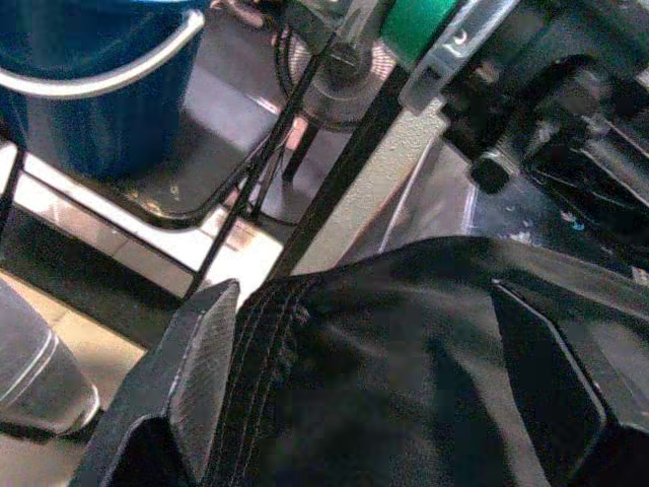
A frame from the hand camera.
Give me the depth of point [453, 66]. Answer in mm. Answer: About 122 millimeters
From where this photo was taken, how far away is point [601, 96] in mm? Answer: About 112 millimeters
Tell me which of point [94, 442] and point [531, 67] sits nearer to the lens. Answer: Point [94, 442]
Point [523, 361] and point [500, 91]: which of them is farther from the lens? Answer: Point [500, 91]
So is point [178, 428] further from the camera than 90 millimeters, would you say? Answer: No
